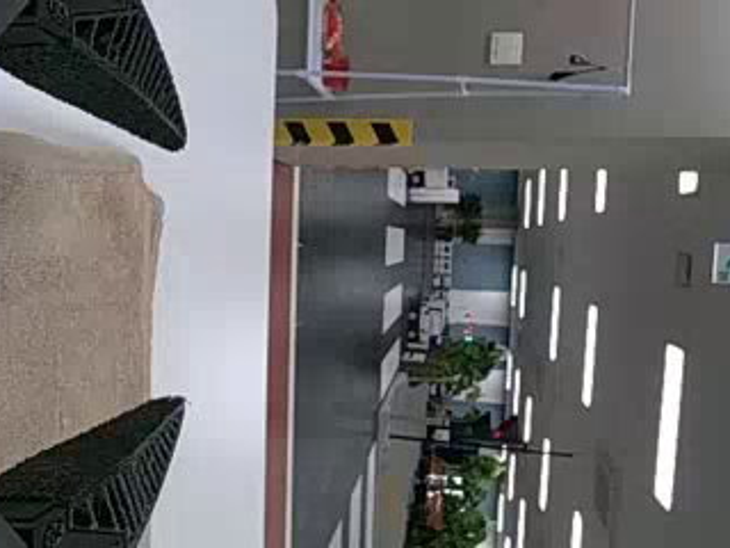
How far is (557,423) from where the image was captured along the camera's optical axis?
26.278ft

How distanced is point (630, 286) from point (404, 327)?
16.088 ft

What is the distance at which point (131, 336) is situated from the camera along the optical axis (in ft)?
1.122

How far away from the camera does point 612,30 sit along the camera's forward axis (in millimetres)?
1848

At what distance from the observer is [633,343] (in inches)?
185.25

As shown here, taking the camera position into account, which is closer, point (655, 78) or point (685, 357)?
point (655, 78)

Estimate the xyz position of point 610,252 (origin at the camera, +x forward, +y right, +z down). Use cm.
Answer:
(556.7, 282.0, -25.0)

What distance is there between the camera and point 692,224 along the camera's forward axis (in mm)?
3553

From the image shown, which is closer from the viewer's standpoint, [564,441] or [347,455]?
[347,455]

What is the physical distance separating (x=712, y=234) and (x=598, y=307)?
2.834 meters

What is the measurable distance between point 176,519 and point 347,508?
16.861ft

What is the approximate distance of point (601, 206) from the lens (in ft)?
19.853

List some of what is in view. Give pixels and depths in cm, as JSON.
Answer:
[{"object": "towel", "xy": [65, 297], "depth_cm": 30.1}]

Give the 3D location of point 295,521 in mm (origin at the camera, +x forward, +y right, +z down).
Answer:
(3544, -495, 1773)

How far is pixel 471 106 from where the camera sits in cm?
197.1

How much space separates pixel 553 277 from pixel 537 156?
7232 mm

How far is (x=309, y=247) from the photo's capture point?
11.755 ft

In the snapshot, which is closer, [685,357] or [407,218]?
[685,357]
